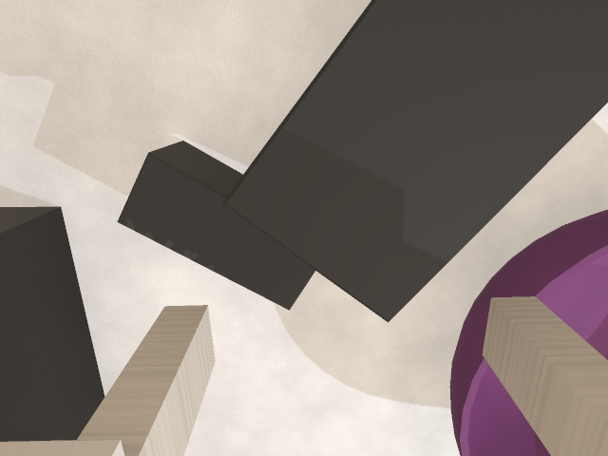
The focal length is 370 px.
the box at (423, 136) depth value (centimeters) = 7.8
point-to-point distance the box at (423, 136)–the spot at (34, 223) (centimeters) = 17.2
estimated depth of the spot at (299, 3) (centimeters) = 15.7
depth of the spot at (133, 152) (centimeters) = 17.7
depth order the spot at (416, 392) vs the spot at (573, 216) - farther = spot at (416, 392)
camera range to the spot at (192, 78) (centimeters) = 16.6
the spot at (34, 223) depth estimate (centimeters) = 16.8
